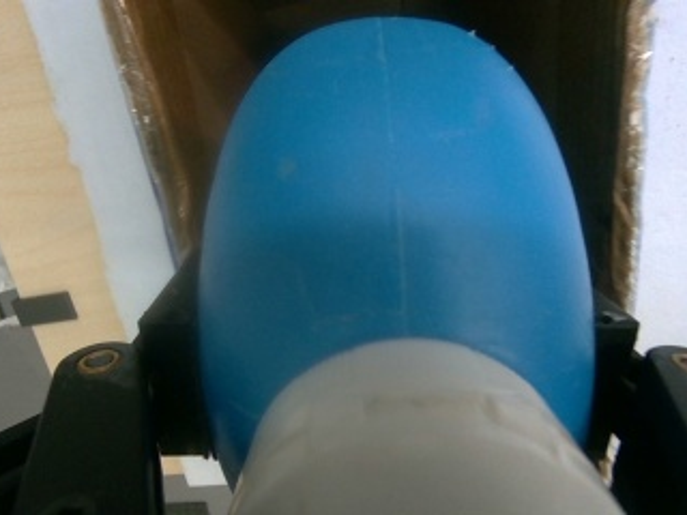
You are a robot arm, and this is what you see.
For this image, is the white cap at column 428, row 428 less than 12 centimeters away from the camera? yes
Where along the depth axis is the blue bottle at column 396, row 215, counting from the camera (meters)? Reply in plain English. Seen from the camera, the blue bottle at column 396, row 215 lies at a depth of 0.064 meters.
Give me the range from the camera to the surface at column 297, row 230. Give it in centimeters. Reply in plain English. The estimated depth of the surface at column 297, row 230 from the camera is 6.6 centimeters.
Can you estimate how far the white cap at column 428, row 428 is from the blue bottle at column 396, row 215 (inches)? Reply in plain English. distance from the blue bottle at column 396, row 215 to the white cap at column 428, row 428 is roughly 1.1 inches
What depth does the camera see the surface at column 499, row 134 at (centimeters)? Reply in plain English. Relative to the camera, the surface at column 499, row 134 sits at a depth of 7.0 centimeters.
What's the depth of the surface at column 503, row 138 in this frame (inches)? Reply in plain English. From the lens, the surface at column 503, row 138 is about 2.8 inches away.
